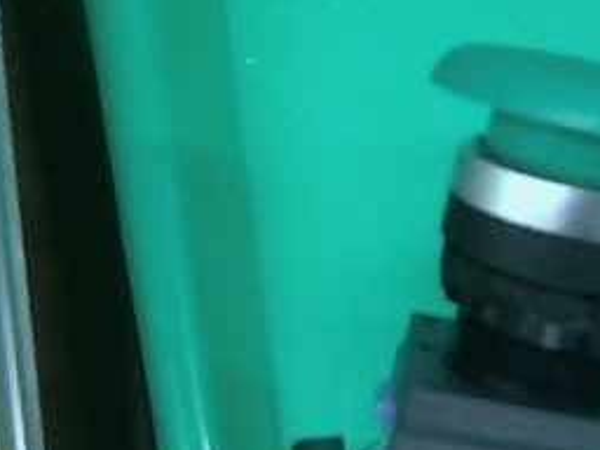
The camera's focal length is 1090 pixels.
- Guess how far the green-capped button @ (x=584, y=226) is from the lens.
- Around 12.0 centimeters.
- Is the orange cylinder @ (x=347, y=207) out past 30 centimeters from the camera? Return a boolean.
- Not visible.
